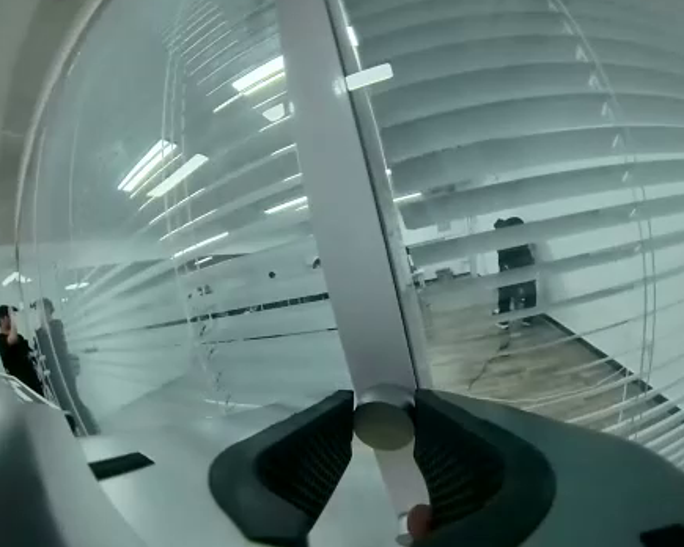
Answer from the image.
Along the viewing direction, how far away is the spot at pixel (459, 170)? 0.112 meters.
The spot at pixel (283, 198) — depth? 0.166 meters.
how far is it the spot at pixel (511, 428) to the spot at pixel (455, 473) 0.029 meters.
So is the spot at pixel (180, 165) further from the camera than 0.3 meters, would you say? No.
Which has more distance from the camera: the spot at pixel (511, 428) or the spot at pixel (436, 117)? The spot at pixel (436, 117).
